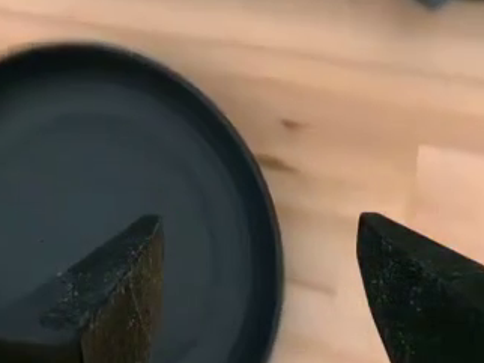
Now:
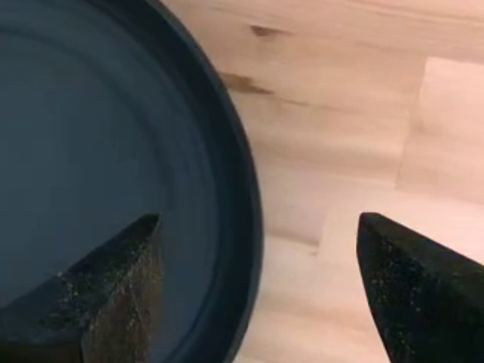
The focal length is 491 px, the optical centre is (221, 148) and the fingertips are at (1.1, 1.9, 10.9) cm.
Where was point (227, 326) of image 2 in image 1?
[253, 359]
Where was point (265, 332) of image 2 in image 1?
out of view
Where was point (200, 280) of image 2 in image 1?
[237, 320]
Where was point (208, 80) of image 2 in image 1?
[242, 155]
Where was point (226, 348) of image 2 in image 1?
out of view
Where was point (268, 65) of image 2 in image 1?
[294, 149]
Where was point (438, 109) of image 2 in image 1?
[431, 188]
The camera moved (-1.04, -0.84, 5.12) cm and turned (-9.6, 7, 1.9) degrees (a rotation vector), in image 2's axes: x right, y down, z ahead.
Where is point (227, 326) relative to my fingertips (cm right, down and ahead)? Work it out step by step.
Match in image 1: (253, 359)
Lens distortion: small
Without the rotation = (253, 359) rotated by (9.6, -7, -1.9) degrees = (198, 267)
Shift in y = 267 - 326 = -59 px
Pixels from centre = 267 - 148 = 119 px
Depth = (focal length × move down - pixels from centre × move ahead) / shift = (491 × (-0.84) - 119 × 5.12) / (-59) = (-412.44 - 609.28) / (-59) = -1021.72 / (-59) = 17.3 cm
Right of the camera = (x - centre x) × depth / focal length = (227 - 221) × 17.3 / 491 = 0.2 cm
Down from the camera = (y - centre y) × depth / focal length = (326 - 148) × 17.3 / 491 = 6.3 cm
From the fingertips = (right, down, depth) - fingertips = (0.2, 6.3, 17.3) - (1.1, 1.9, 10.9) = (-0.9, 4.4, 6.4) cm
If I closed now, would that point be between the fingertips? no
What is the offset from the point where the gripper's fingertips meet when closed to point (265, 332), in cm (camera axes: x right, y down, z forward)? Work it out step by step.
Match in image 1: out of view, so can't triangulate
Depth ≈ 18.3 cm
Right of the camera = (x - centre x) × depth / focal length = (265 - 221) × 18.3 / 491 = 1.6 cm
Down from the camera = (y - centre y) × depth / focal length = (332 - 148) × 18.3 / 491 = 6.9 cm
From the fingertips = (right, down, depth) - fingertips = (1.6, 6.9, 18.3) - (1.1, 1.9, 10.9) = (0.5, 5.0, 7.4) cm
If I closed now, would that point be between the fingertips? no
